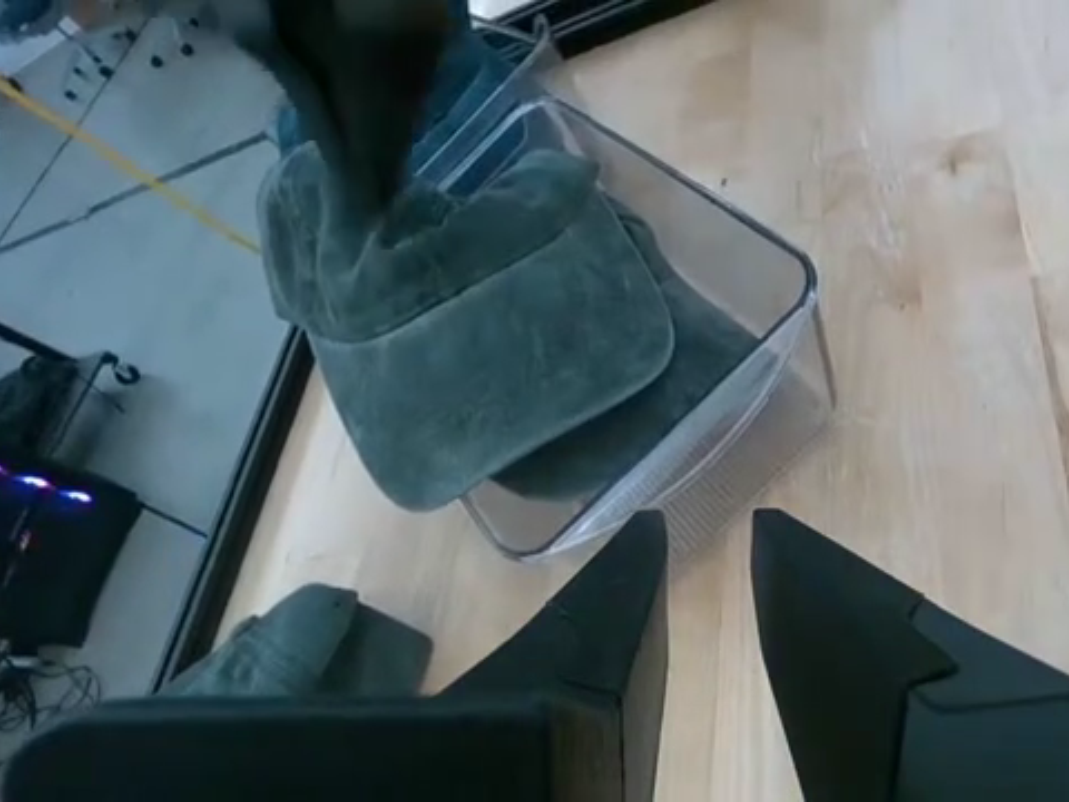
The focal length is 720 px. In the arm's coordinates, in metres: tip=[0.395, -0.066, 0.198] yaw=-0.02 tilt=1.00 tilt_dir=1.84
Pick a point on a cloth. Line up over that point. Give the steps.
Cloth: at (479, 315)
Going straight down, the gripper lands at: (888, 739)
Offset right in the image ≈ -0.105 m
Offset up in the image ≈ 0.135 m
Image right, in the arm's axes = (cos(yaw), sin(yaw)) = (cos(-0.02), sin(-0.02)) = (1.000, -0.020)
Image up, in the arm's axes = (-sin(yaw), cos(yaw)) = (0.020, 1.000)
Move = offset right * image right + offset up * image up = -0.105 * (1.000, -0.020) + 0.135 * (0.020, 1.000) = (-0.102, 0.137) m
Target = tip + move = (0.395, -0.066) + (-0.102, 0.137) = (0.293, 0.071) m
Length of the move = sqrt((-0.102)^2 + 0.137^2) = 0.171 m
Lined up already (within 0.02 m)? 0.171 >= 0.02, so no
